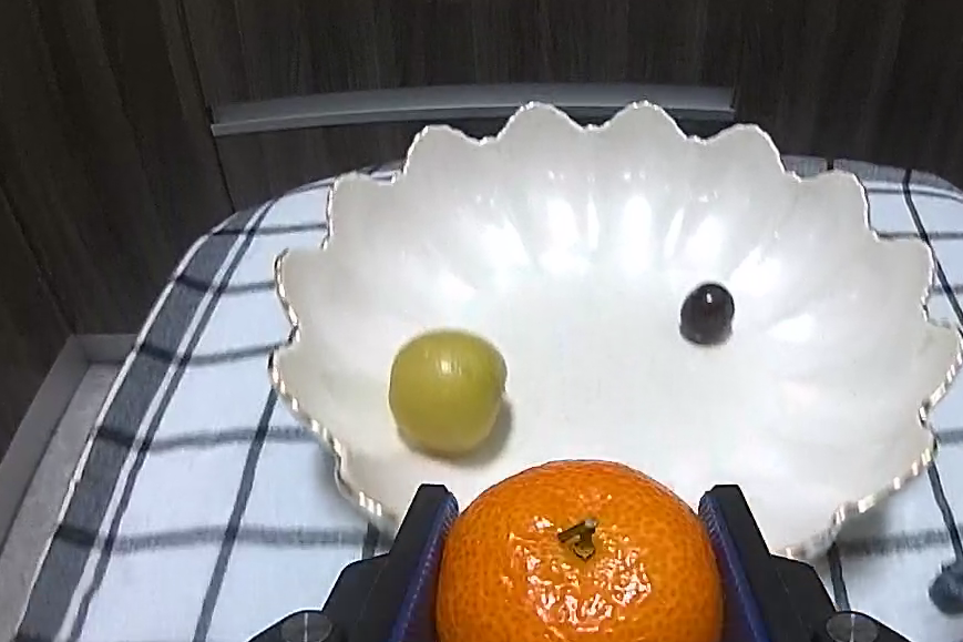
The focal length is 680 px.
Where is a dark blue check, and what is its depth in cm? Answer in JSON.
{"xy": [231, 551], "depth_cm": 23.7}
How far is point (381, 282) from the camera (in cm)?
31.5
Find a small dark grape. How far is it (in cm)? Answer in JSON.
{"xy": [707, 314], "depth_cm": 31.5}
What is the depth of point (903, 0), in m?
0.601
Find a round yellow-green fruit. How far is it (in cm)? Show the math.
Pixel: (447, 393)
Edge pixels: (447, 329), (447, 460)
Size in the image = 460 − 329 = 131 px
Real size ≈ 5.1 cm
Distance from the camera = focal length × real size / size in the image = 680 × 5.1 / 131 = 26.5 cm
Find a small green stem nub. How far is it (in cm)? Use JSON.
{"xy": [582, 538], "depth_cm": 9.1}
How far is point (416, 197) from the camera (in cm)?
33.9
